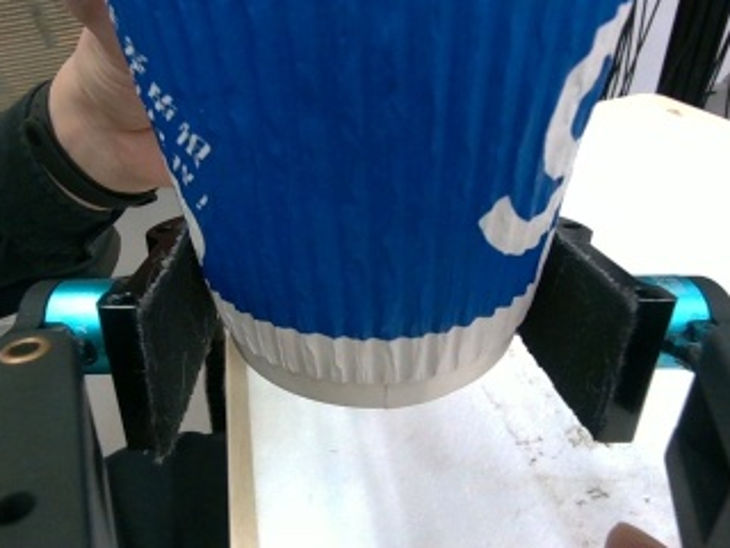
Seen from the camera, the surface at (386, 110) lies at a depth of 0.07 m.
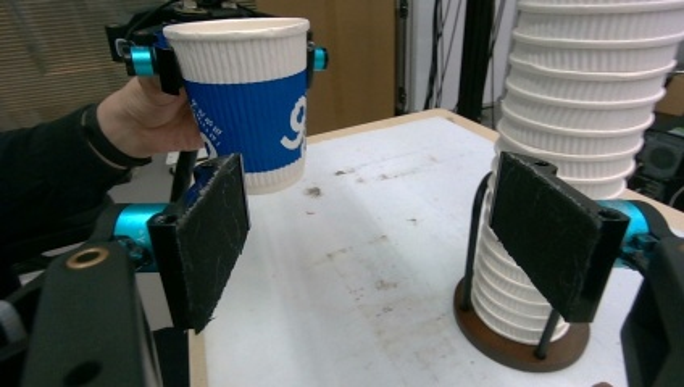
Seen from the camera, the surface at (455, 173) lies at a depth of 0.54 m.
